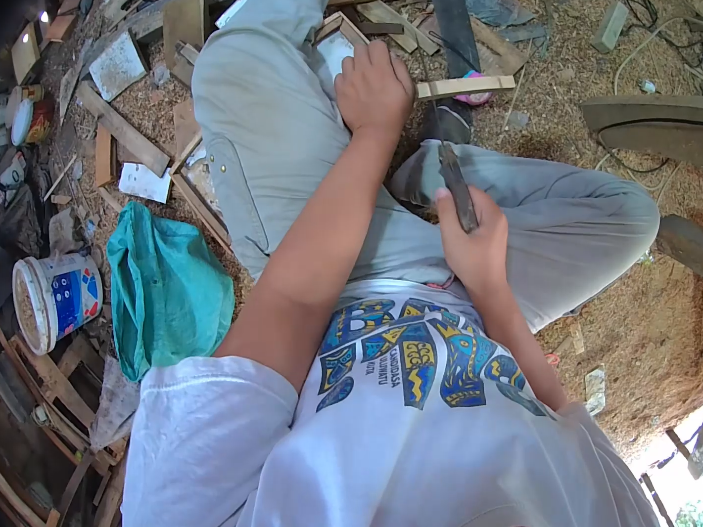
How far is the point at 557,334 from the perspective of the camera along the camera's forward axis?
0.761 metres

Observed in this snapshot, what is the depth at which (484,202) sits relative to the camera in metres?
0.306

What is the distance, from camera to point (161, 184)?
2.178 feet

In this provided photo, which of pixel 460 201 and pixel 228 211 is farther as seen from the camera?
pixel 228 211

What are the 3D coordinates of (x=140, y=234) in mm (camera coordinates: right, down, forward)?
(-522, -79, 609)

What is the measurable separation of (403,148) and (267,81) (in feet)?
1.299

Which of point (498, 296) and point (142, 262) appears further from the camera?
point (142, 262)

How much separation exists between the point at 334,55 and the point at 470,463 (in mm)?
510

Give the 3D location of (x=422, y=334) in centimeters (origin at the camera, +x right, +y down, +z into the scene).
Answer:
(5.5, 5.5, 22.8)

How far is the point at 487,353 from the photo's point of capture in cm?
25.5

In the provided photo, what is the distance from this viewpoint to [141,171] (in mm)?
680

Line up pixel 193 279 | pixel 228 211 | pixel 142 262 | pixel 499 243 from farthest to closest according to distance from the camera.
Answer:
pixel 193 279 → pixel 142 262 → pixel 228 211 → pixel 499 243

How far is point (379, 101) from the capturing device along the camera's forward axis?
13.75 inches

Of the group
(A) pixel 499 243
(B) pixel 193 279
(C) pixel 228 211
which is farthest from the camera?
(B) pixel 193 279

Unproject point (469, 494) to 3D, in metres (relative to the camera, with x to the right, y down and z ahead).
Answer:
(0.059, 0.127, 0.121)

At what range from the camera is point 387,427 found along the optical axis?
14.8 centimetres

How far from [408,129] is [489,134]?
182mm

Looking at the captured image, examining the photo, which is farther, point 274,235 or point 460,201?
point 274,235

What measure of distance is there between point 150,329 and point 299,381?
20.57 inches

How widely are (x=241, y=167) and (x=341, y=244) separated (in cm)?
15.4

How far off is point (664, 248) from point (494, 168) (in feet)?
2.284

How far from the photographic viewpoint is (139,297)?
0.526 m

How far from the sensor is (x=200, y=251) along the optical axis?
68.5 cm
